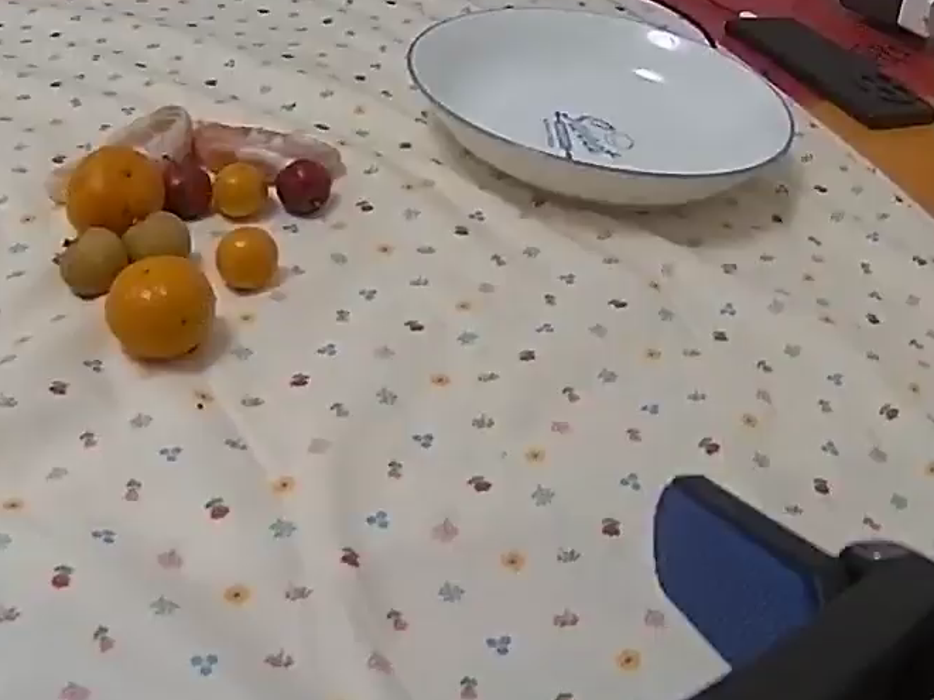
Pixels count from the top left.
If something struck the small orange fruit @ [156, 302] on its left as seen in the photo, would the small orange fruit @ [156, 302] move toward the edge or the middle of the frame?

the middle

With x growing to the right, is centre_x minus the small orange fruit @ [156, 302]'s x less than zero?

no

